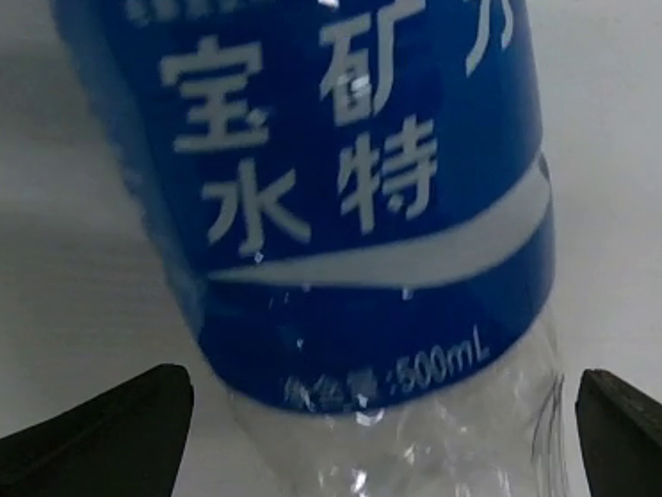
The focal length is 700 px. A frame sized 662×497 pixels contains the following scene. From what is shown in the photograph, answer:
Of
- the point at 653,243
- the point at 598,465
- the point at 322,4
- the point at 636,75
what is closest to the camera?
the point at 322,4

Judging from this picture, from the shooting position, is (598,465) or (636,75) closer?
(598,465)

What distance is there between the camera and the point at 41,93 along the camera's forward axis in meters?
0.136

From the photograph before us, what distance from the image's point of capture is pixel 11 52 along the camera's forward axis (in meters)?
0.132

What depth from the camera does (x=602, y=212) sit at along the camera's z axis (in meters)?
0.166

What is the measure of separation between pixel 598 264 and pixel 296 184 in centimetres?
11.3

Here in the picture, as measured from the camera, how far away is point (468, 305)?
99 mm

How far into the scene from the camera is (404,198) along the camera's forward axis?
0.090 m

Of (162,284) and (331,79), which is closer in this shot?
(331,79)

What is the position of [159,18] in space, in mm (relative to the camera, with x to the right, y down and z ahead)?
(-19, -26, 85)

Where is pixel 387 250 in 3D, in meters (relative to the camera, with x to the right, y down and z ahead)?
(0.008, 0.000, 0.092)

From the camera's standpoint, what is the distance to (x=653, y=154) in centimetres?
16.0

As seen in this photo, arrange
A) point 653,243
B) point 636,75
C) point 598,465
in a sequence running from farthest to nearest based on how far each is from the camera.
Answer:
point 653,243, point 636,75, point 598,465

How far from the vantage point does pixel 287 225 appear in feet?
0.301

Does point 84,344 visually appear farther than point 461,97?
Yes

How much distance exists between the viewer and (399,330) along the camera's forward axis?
98mm

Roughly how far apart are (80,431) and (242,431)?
0.237ft

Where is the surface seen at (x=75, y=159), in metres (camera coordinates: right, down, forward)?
(-0.049, -0.017, 0.142)

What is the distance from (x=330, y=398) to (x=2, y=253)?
0.084 m

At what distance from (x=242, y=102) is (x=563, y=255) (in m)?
0.111

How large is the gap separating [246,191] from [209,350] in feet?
0.104

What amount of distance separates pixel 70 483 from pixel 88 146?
0.067 m

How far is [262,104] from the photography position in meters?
0.085
